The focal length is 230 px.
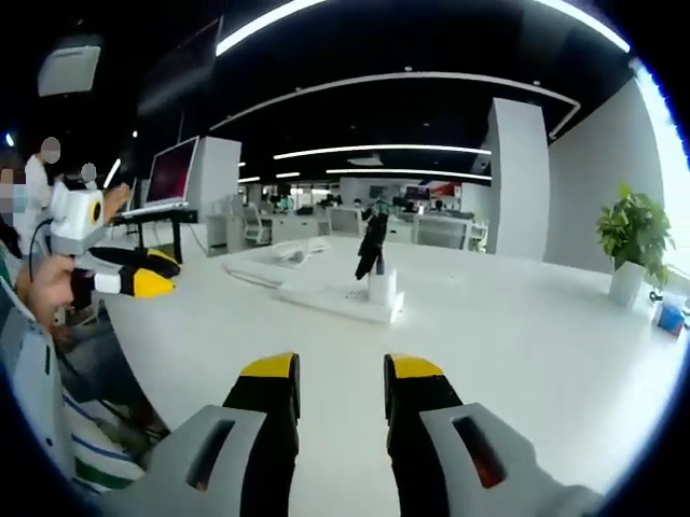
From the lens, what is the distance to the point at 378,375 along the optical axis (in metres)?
0.196

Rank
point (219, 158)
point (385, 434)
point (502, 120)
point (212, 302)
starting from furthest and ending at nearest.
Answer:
point (219, 158) > point (502, 120) > point (212, 302) > point (385, 434)

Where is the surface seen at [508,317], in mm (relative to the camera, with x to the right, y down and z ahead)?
(281, 103, 305)

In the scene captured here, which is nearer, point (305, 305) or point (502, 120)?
point (305, 305)

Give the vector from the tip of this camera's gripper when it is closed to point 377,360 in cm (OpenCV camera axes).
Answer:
(2.4, 5.4, 9.4)

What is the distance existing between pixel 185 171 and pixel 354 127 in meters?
3.768

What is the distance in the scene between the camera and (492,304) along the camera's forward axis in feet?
1.206

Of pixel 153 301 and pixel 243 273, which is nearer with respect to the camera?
pixel 153 301

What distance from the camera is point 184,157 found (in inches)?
22.84

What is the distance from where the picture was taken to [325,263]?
656 mm

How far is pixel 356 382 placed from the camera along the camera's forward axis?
18.4 cm

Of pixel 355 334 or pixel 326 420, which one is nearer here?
pixel 326 420

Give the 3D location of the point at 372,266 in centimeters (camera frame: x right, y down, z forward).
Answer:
(3.7, 1.2, 29.7)

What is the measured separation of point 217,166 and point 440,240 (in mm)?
3980

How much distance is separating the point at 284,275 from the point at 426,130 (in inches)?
157.64

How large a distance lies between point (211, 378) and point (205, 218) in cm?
414.7

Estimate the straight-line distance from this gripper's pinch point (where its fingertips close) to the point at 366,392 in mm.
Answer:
76

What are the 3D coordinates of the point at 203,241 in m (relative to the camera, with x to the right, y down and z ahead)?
(-1.287, -0.141, 1.787)

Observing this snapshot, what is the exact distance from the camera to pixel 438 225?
5.064 feet

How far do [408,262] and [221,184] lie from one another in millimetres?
4106

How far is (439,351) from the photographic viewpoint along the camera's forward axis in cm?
23.2

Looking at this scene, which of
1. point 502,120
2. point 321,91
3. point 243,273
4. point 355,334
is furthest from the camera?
point 321,91

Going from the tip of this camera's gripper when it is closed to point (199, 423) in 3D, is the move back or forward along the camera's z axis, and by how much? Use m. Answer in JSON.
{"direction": "back", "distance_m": 0.080}

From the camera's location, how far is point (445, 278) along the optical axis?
0.548m

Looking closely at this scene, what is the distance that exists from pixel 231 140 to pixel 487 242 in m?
4.802

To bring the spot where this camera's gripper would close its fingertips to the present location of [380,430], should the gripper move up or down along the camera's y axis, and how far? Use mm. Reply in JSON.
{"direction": "down", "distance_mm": 71}

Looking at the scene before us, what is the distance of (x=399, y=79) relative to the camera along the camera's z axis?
7.123ft
